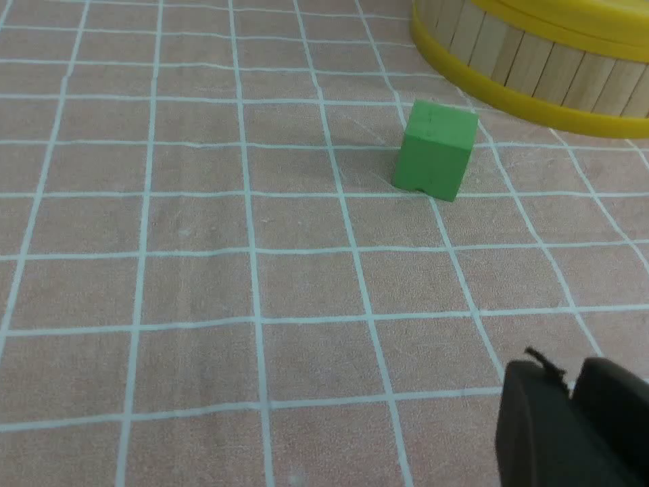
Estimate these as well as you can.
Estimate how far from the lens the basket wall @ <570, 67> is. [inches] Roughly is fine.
Approx. 14 inches.
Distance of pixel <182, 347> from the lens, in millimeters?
Approx. 239 millimeters.
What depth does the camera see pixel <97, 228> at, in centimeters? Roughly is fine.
Approx. 28 centimeters.
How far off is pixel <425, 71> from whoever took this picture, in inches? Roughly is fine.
Approx. 16 inches.
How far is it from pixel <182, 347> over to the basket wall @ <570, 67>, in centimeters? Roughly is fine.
Approx. 27 centimeters.
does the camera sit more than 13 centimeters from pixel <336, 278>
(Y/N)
Y.
